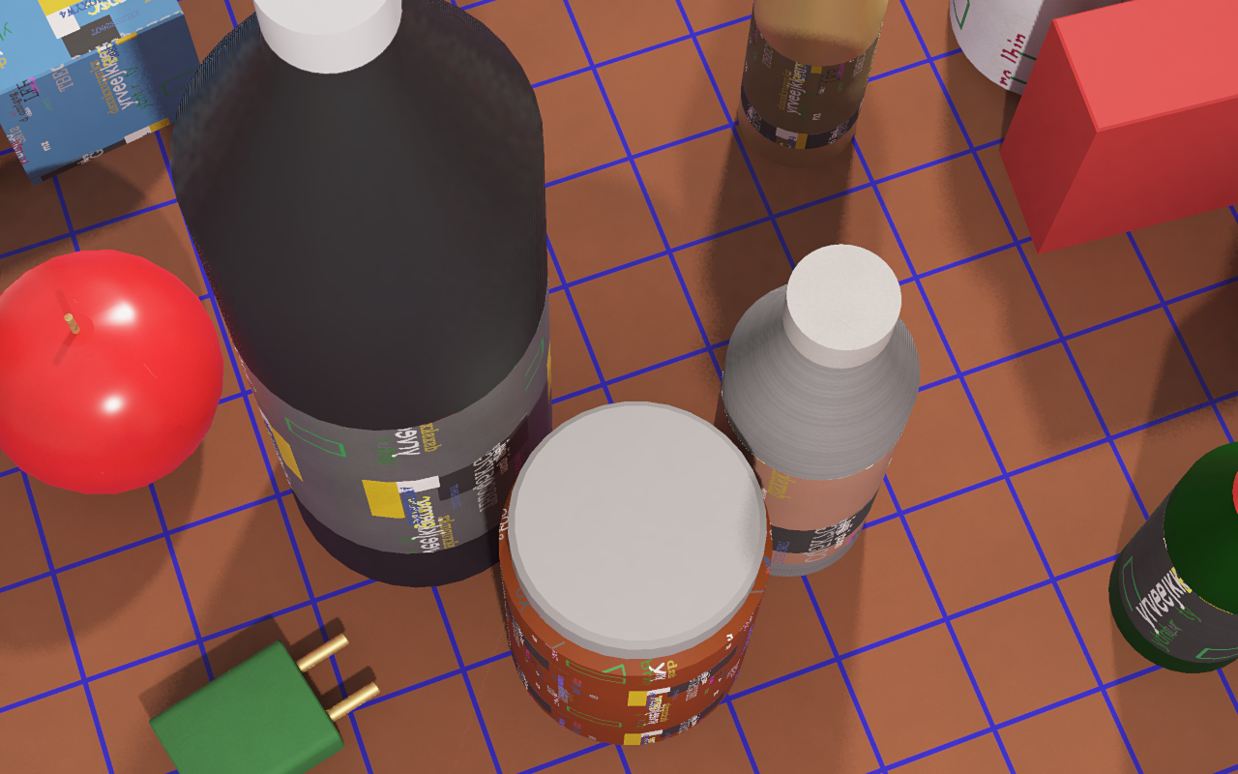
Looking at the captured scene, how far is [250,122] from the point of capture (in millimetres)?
477

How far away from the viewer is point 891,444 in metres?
0.63

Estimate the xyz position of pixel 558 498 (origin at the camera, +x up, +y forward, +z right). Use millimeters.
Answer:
(-31, 604, -17)

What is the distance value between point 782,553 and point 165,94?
26.6 cm

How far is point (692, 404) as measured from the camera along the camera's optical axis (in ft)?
2.44

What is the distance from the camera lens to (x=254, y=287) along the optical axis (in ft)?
1.65

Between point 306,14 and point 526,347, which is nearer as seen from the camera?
point 306,14

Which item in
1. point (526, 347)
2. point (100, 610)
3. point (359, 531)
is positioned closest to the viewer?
point (526, 347)

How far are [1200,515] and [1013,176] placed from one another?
0.18 meters

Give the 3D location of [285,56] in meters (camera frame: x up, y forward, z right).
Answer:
(0.068, 0.453, -0.069)

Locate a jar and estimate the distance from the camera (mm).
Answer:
[633,571], 597 mm

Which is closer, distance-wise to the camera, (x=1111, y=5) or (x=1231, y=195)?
(x=1111, y=5)

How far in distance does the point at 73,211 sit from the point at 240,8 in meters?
0.10

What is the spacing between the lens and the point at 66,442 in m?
0.67

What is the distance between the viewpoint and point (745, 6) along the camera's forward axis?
0.80 meters

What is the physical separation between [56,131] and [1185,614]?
0.40 m

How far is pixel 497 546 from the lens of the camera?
708 mm

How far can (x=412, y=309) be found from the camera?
50.4cm
